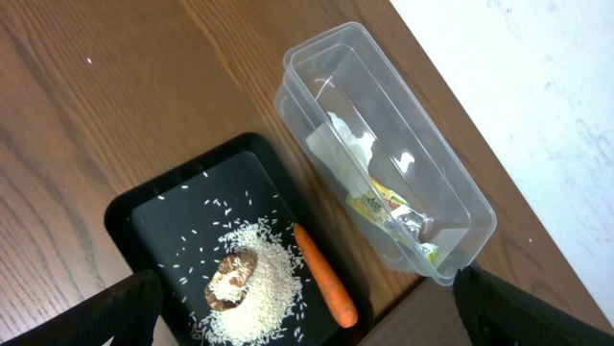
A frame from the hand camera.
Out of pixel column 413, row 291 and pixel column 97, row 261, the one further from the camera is pixel column 413, row 291.
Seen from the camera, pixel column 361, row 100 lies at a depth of four hundred sixty millimetres.
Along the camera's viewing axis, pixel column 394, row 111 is four hundred twenty-seven millimetres out.
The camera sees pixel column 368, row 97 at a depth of four hundred forty-six millimetres.
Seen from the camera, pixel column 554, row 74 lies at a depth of four hundred forty-eight millimetres.
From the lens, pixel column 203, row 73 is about four hundred six millimetres away.
